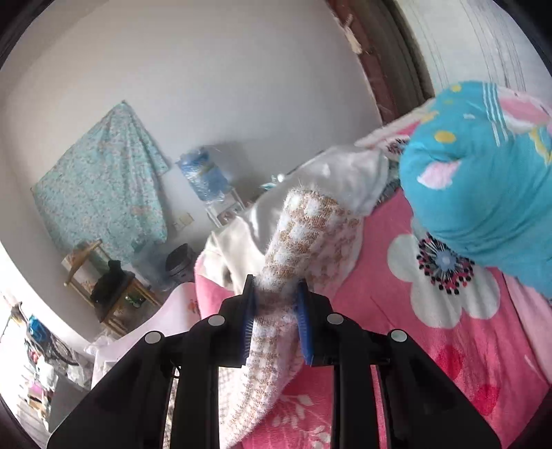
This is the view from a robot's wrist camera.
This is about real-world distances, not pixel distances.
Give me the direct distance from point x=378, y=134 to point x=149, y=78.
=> 1574 millimetres
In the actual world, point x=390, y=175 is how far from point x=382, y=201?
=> 76 millimetres
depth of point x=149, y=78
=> 1095 millimetres
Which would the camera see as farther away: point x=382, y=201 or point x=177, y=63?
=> Point x=177, y=63
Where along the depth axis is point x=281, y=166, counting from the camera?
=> 1748 millimetres
